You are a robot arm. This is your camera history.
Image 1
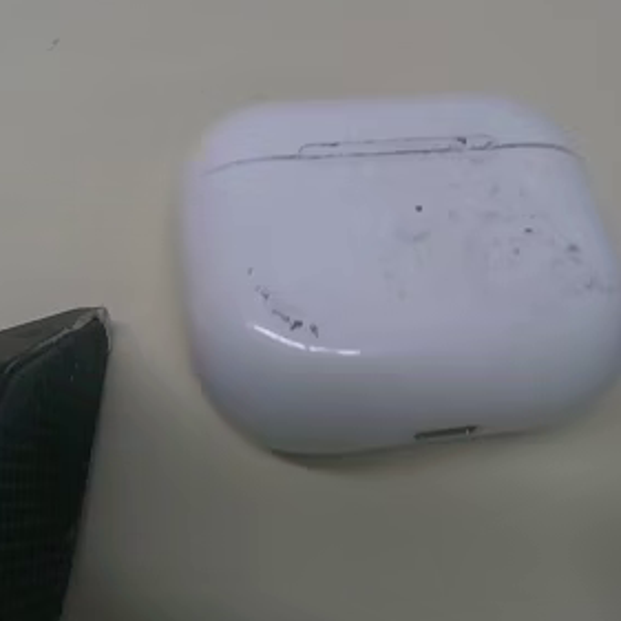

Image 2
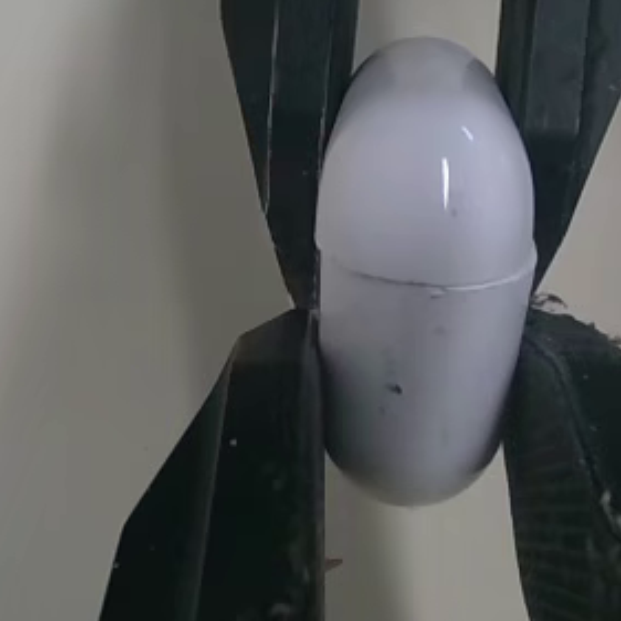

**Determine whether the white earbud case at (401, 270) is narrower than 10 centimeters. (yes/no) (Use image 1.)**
yes

